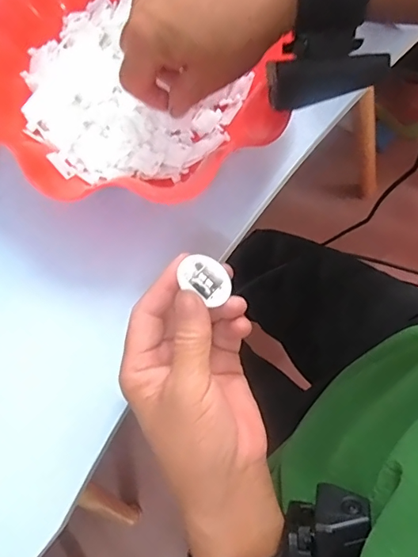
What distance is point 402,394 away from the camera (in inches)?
13.08

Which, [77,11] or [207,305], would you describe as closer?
[207,305]

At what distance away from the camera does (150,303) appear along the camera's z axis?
273mm

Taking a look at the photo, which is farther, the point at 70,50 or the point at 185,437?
the point at 70,50

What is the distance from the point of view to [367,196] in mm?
1084

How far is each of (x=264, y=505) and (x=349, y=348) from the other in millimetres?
282

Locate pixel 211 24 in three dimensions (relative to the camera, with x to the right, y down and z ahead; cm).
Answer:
(0.2, -13.6, 25.7)

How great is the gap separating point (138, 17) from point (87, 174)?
0.116 meters

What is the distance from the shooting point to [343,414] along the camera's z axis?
0.361m

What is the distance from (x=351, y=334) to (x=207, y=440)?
307mm

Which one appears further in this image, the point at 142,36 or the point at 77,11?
the point at 77,11

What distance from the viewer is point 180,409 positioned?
24.1cm

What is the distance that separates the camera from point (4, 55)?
1.148 feet

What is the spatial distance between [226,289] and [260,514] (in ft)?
0.405

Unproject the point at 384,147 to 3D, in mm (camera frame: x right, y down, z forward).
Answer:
(432, -320, 1166)

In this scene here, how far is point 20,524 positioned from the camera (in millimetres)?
294

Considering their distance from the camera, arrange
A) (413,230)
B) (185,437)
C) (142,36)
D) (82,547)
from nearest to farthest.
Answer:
(185,437) < (142,36) < (82,547) < (413,230)

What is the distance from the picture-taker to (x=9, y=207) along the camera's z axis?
14.55 inches

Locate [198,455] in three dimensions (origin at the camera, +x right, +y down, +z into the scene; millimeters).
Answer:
(-5, 90, 238)

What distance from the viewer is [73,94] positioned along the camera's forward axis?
1.188 feet

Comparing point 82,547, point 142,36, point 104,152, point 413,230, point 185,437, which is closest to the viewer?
point 185,437

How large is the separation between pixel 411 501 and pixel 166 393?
0.450ft

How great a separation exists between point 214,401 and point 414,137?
3.533ft
